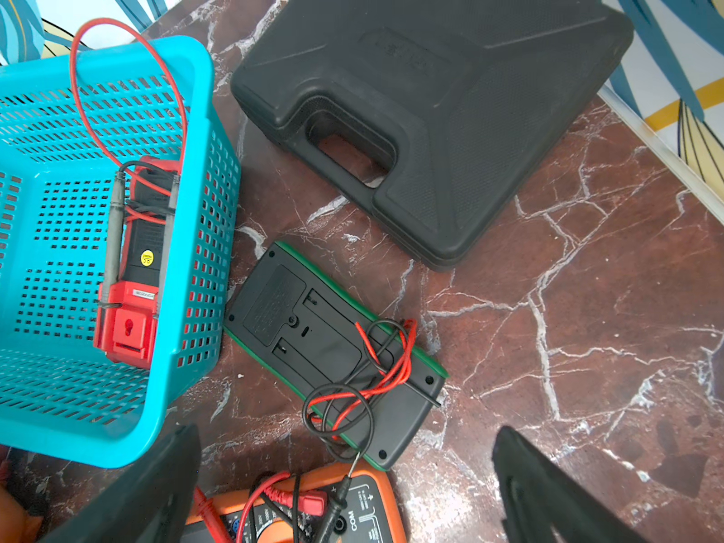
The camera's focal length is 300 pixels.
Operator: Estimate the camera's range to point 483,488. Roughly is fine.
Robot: Maybe 0.23 m.
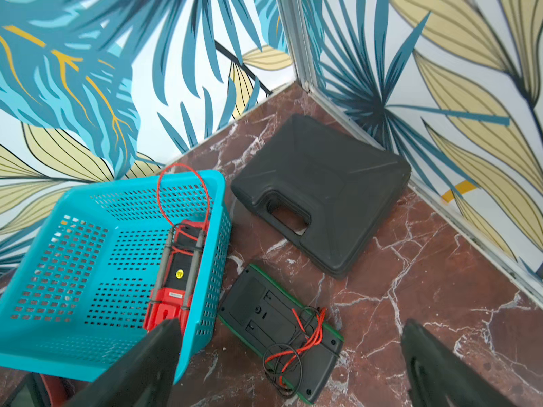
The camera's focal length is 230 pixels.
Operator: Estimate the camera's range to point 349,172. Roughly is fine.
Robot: Maybe 0.34 m.
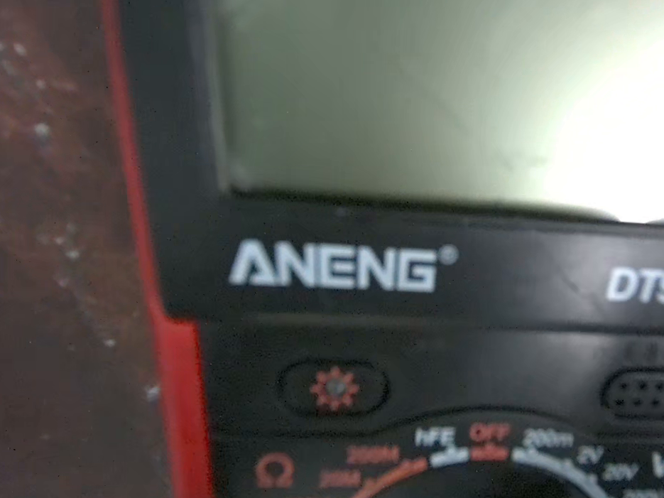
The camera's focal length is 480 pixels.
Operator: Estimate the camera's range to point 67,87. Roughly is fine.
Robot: Maybe 0.09 m.
